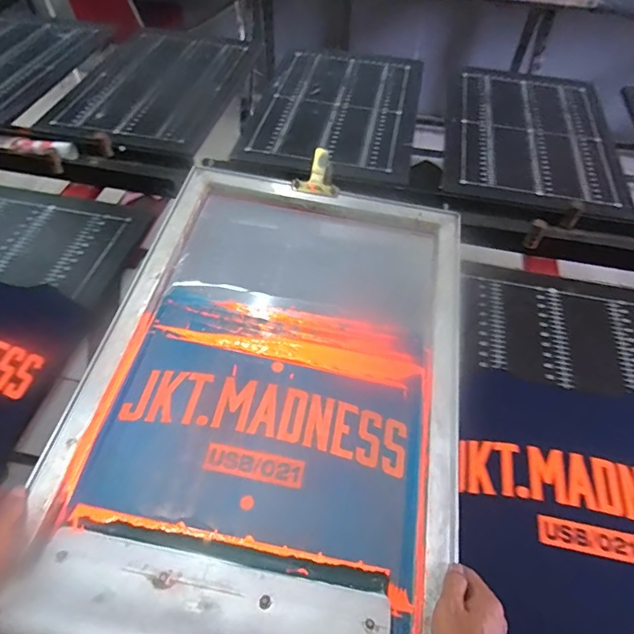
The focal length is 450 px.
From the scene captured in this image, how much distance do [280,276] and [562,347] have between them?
470 mm

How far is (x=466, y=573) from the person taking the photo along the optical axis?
0.464 meters

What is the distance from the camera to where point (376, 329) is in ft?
2.160

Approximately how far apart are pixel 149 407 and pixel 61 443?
10.0 cm

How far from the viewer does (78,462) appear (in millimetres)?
516

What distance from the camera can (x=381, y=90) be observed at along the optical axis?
3.816 feet

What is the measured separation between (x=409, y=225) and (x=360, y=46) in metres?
1.869

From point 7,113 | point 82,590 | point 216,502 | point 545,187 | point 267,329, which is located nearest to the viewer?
point 82,590

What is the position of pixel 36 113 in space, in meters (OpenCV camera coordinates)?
(-0.702, -0.511, 1.134)

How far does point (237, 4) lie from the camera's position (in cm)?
190.8

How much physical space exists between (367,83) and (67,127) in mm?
734

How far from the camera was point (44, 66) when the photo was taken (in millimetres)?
1201

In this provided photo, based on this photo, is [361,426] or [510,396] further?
[510,396]

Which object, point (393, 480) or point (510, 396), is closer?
point (393, 480)

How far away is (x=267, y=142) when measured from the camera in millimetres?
1022

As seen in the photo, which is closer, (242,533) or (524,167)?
(242,533)

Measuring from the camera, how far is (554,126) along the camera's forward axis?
1083 mm

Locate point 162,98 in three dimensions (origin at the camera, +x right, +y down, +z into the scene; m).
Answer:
(-0.393, -0.556, 1.151)

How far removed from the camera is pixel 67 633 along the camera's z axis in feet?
1.289

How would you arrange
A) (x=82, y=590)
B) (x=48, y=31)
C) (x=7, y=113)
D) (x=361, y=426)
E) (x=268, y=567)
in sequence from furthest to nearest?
(x=48, y=31)
(x=7, y=113)
(x=361, y=426)
(x=268, y=567)
(x=82, y=590)

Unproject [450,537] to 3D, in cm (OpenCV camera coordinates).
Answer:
(14.3, 23.7, 48.7)

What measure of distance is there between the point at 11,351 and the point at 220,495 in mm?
416

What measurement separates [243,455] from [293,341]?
6.74 inches
